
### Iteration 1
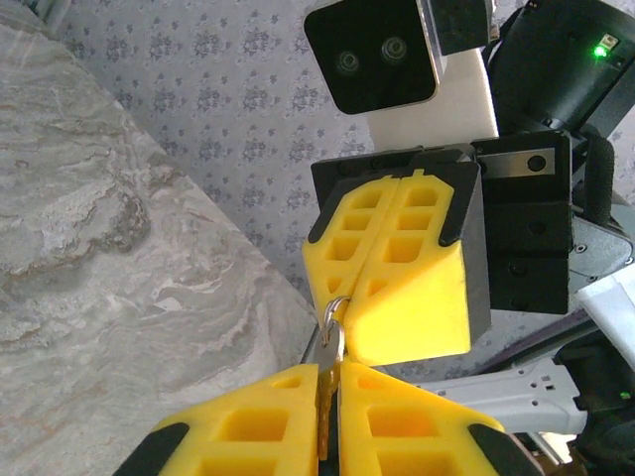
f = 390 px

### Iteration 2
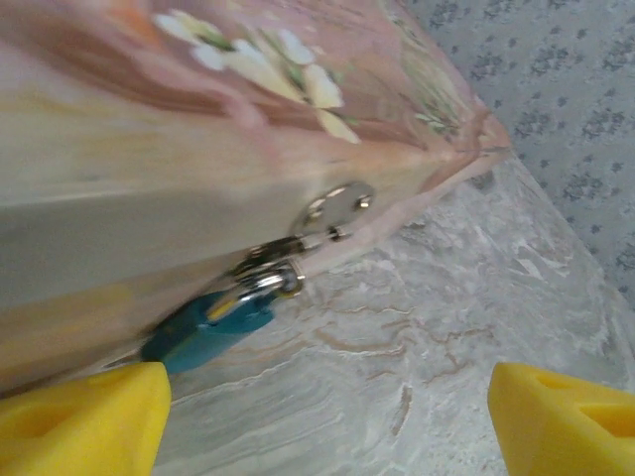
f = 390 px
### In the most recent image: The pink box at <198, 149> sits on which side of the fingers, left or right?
left

